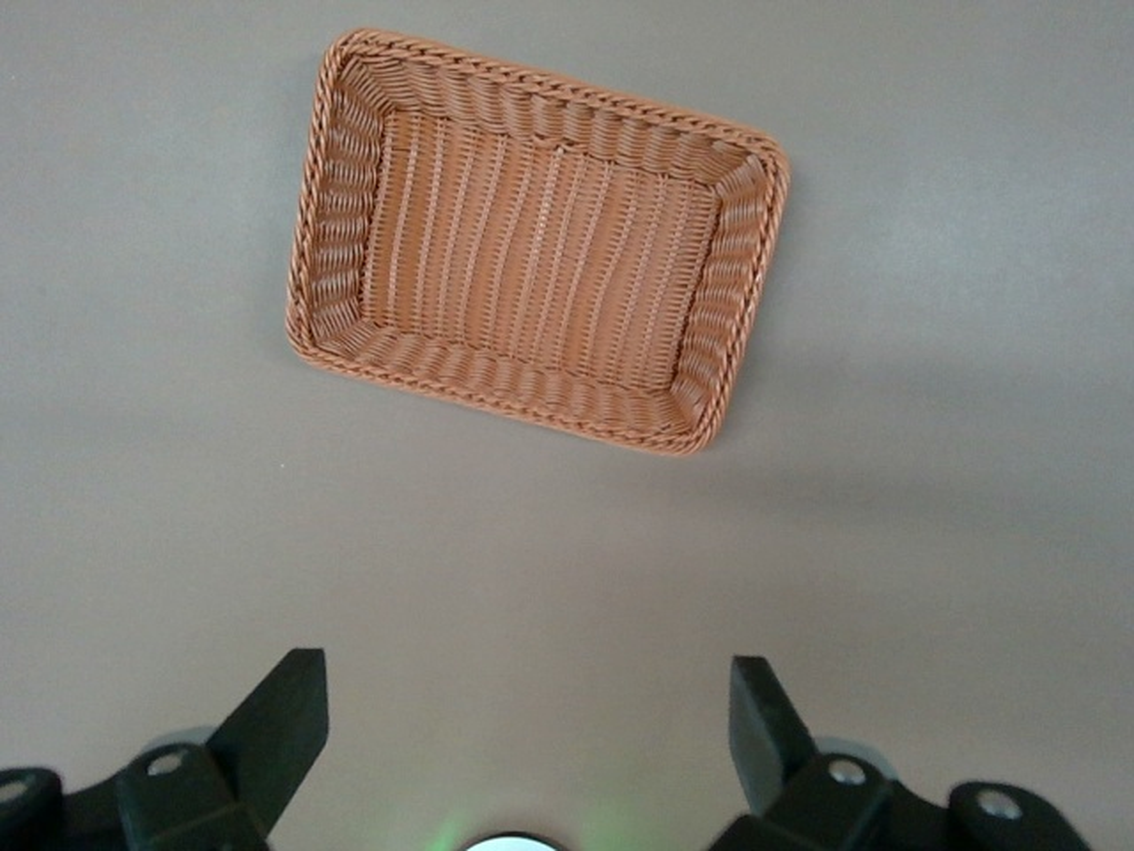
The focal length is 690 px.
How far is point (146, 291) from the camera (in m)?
0.578
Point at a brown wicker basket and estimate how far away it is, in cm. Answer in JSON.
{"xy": [537, 247], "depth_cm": 56.1}
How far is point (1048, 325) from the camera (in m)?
0.565
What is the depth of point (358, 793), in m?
0.686
